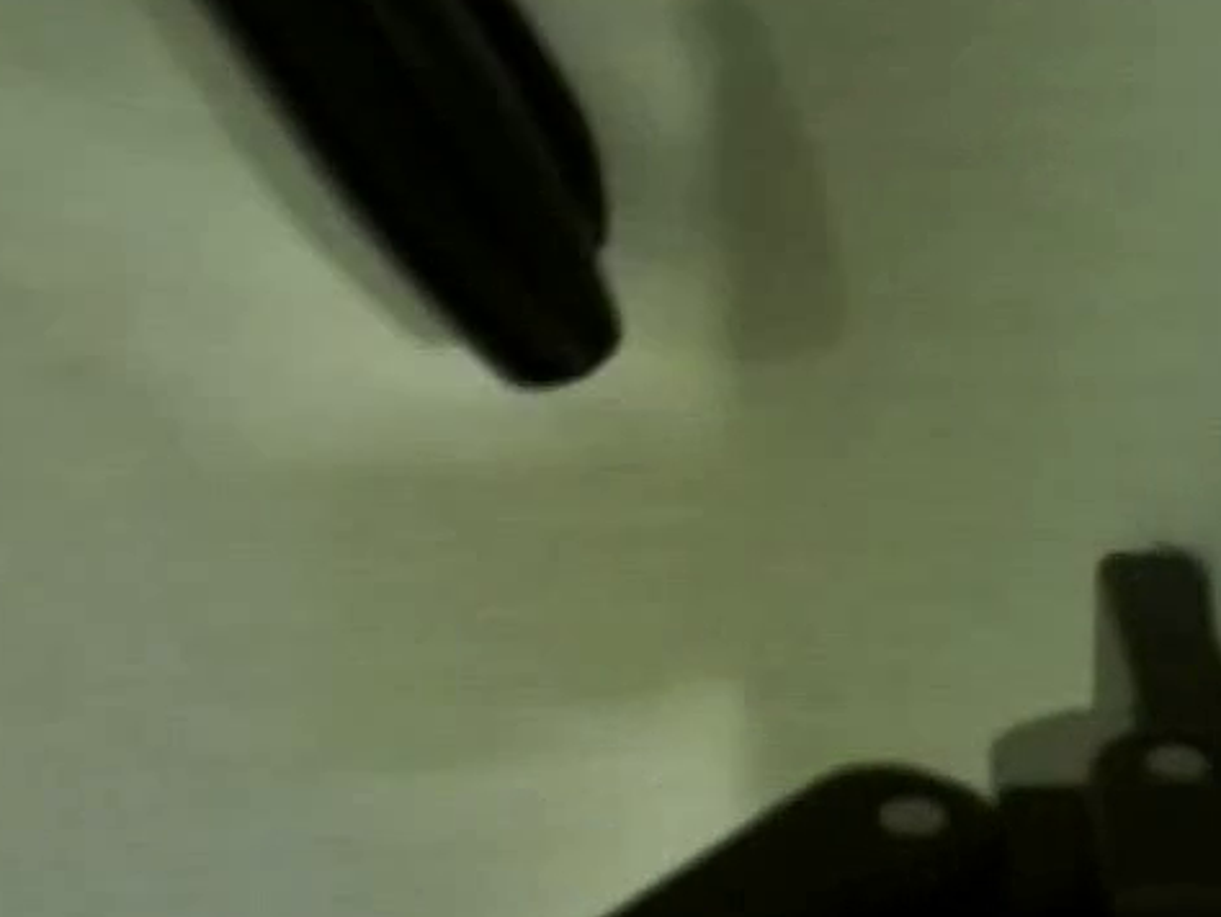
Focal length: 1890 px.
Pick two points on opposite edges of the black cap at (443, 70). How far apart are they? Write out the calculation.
Actual span: about 2.0 cm
Edges: (309, 154), (527, 18)
Span in the image = sqrt((527 - 309)^2 + (154 - 18)^2) = 257 px
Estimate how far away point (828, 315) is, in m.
0.17
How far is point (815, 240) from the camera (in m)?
0.16
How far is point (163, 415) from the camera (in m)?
0.17
